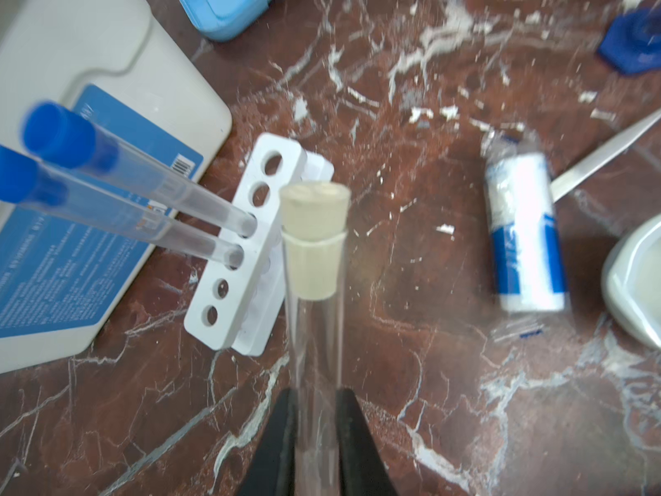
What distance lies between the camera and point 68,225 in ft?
0.61

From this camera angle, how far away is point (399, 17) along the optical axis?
23.5cm

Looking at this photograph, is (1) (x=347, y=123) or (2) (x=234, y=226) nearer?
(2) (x=234, y=226)

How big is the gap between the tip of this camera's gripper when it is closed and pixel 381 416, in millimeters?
120

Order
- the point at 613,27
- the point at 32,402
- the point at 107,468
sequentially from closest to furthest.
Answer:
the point at 613,27 < the point at 107,468 < the point at 32,402

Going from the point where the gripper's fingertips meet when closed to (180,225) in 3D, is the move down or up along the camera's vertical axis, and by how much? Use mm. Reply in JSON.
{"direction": "up", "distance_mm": 62}

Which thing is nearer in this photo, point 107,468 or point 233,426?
point 233,426

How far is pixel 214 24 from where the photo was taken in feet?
0.93

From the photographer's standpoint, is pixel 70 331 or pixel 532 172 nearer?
pixel 532 172

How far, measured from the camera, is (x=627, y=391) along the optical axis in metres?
0.16

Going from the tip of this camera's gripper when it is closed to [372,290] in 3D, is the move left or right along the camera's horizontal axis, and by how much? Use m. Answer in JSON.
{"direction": "right", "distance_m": 0.035}

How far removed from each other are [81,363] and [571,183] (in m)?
0.44

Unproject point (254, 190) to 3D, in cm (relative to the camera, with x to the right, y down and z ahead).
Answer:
(-5.5, -3.8, 19.6)

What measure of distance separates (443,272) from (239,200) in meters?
0.15

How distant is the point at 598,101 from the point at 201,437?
0.37 meters

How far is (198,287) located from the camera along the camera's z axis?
0.19 metres

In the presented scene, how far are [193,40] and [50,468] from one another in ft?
1.44

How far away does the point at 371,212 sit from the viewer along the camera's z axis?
0.22 m

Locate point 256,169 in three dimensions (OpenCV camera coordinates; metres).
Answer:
(-0.052, -0.051, 0.193)

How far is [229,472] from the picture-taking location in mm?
216

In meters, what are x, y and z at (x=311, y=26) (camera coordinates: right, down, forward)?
(-0.018, -0.194, 0.259)

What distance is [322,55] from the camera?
9.86 inches

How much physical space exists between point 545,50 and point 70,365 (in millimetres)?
493

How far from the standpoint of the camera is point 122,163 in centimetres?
9.1

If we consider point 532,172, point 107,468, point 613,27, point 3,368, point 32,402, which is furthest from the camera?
point 32,402

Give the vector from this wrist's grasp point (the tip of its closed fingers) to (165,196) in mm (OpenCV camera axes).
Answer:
(-64, -71, 18)

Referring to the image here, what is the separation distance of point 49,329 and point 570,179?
1.297 ft
